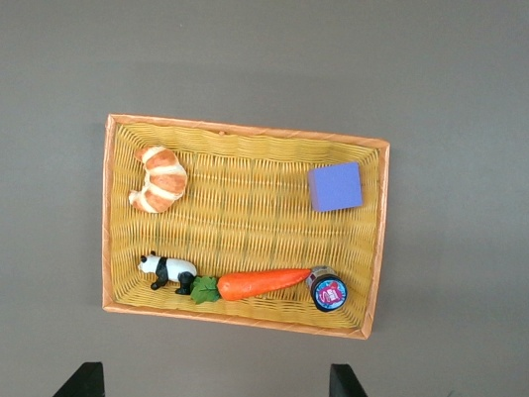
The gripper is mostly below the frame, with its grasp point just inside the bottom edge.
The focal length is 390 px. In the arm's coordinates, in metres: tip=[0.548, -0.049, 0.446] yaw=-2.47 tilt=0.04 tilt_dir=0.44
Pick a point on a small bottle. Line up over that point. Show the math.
Small bottle: pixel (328, 290)
Going straight down, the gripper lands at: (246, 258)
Error right in the image ≈ 0.113 m
Error up in the image ≈ -0.033 m
Image right, in the arm's axes = (cos(yaw), sin(yaw)) = (cos(-2.47), sin(-2.47)) = (-0.783, -0.622)
Image up, in the arm's axes = (-sin(yaw), cos(yaw)) = (0.622, -0.783)
Move = error right × image right + error up × image up = 0.113 × (-0.783, -0.622) + (-0.033) × (0.622, -0.783) = (-0.109, -0.044) m
Target = tip + move = (0.548, -0.049) + (-0.109, -0.044) = (0.439, -0.093) m
Distance to move = √((-0.109)² + (-0.044)²) = 0.118 m
Lined up to begin with (within 0.02 m)? 0.118 ≥ 0.02, so no
